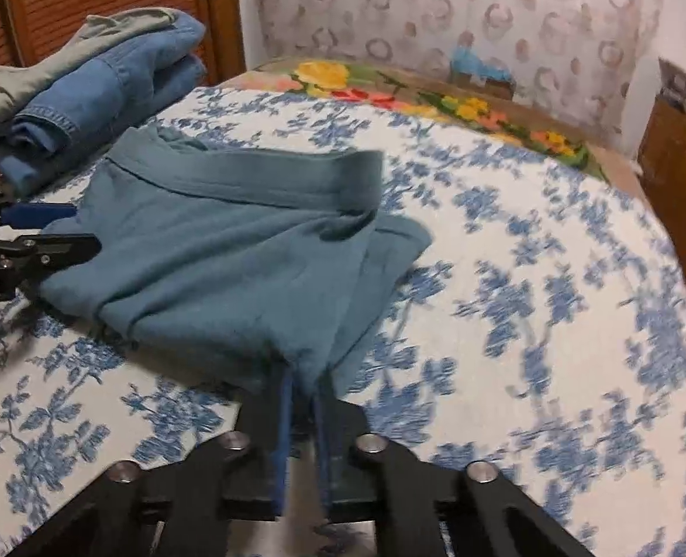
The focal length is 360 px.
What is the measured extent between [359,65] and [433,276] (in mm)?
1316

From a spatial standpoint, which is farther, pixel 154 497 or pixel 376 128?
pixel 376 128

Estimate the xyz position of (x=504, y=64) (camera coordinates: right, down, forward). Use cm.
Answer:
(89.2, -110.9, 152.0)

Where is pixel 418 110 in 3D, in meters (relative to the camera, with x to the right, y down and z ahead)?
(0.244, -0.513, 1.009)

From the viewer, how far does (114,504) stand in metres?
0.051

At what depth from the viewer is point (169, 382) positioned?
139 mm

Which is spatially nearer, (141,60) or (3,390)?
(3,390)

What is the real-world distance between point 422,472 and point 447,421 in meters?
0.071

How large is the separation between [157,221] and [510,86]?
1.822 metres

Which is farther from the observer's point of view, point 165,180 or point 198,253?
point 165,180

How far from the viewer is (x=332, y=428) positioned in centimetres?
8.9

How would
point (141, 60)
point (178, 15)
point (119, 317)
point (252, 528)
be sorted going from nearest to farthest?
point (252, 528)
point (119, 317)
point (141, 60)
point (178, 15)

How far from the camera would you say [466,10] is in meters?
1.393

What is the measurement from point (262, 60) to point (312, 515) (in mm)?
2460

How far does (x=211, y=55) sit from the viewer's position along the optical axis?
3.637 feet

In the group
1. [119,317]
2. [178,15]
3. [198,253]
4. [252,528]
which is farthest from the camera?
[178,15]

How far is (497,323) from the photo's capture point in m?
0.168

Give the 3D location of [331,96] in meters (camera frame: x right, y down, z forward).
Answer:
(-0.024, -0.586, 1.058)

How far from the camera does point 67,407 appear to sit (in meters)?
0.123

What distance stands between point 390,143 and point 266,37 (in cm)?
217.6

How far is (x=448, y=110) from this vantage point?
1019mm

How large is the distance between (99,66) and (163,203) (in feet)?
0.621

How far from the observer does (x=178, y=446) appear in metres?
0.121
